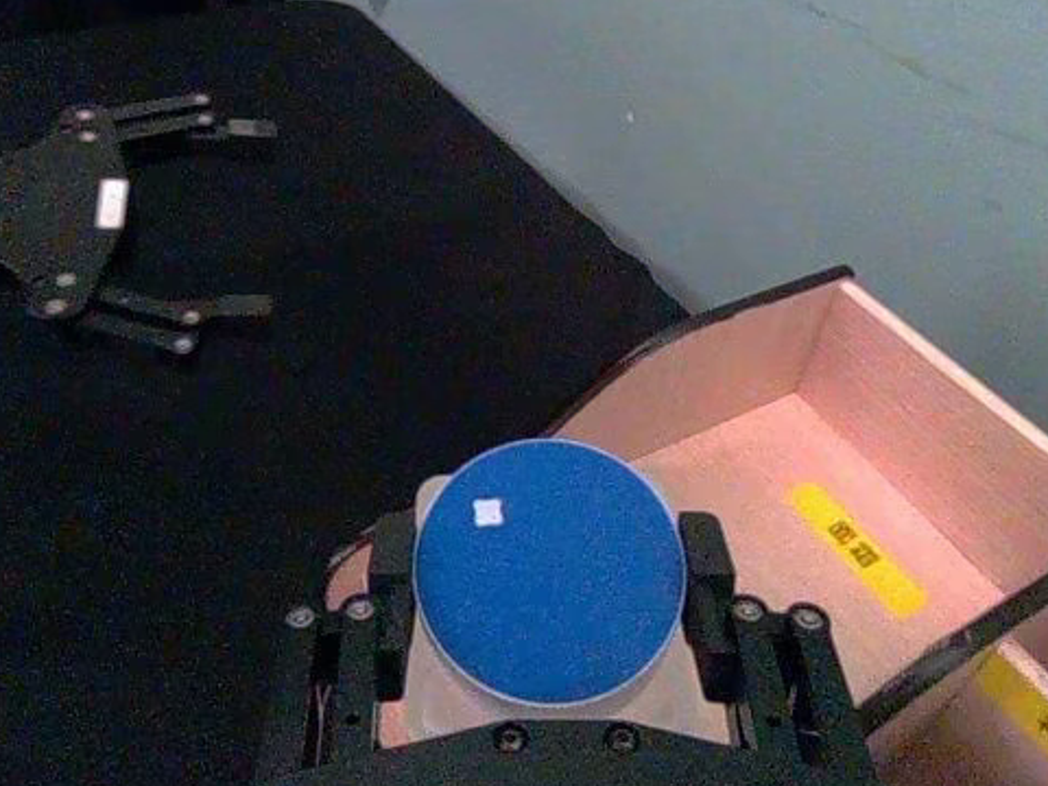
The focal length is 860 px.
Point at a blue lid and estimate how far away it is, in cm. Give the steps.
Pixel: (546, 568)
Opposite edges: (415, 573), (684, 573)
Size in pixels = 684 − 415 = 269 px
Real size ≈ 4.6 cm
Depth = focal length × real size / size in pixels = 860 × 4.6 / 269 = 14.7 cm
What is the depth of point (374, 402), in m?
0.41
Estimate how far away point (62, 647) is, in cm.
31.1
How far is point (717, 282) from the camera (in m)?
0.47
